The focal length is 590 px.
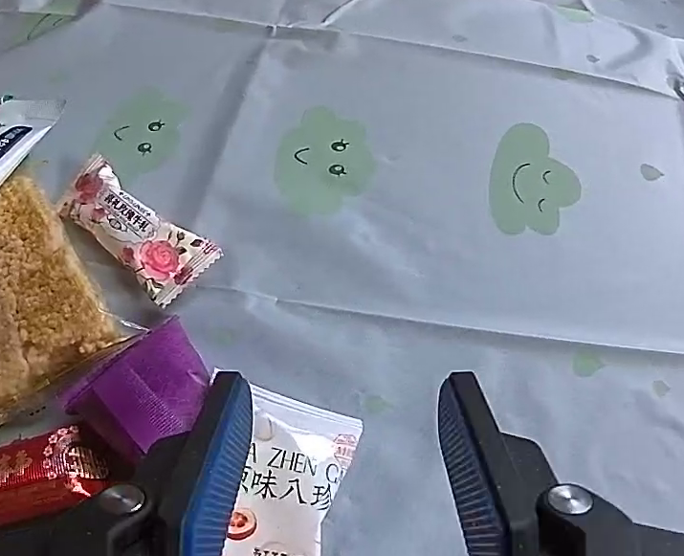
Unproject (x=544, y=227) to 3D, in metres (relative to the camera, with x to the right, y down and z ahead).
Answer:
(0.090, -0.022, 0.250)

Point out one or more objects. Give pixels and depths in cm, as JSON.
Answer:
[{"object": "red candy", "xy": [12, 476], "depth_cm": 16.7}, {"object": "purple packet", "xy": [142, 389], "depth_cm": 17.8}, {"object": "rose-print packet", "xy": [142, 241], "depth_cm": 22.5}, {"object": "puffed-rice bar", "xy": [12, 299], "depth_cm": 19.9}, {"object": "white cake packet", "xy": [275, 538], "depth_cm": 15.6}]

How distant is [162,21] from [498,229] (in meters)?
0.227

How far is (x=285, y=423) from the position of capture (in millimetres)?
176

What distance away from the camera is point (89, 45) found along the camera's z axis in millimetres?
300

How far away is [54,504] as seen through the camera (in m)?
0.169

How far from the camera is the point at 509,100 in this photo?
0.289m

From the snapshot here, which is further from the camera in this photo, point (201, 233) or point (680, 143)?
point (680, 143)

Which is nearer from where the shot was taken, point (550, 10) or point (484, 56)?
point (484, 56)

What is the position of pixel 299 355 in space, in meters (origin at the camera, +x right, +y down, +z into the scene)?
(-0.016, 0.029, 0.216)

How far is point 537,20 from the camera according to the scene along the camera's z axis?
0.329m

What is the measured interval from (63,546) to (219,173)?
210mm

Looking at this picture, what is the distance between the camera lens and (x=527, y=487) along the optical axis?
83 mm

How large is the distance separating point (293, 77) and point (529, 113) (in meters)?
0.125

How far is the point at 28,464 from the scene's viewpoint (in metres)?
0.170

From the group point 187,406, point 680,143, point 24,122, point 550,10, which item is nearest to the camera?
point 187,406

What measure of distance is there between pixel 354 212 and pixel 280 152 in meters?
0.048

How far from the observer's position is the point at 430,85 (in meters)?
0.293
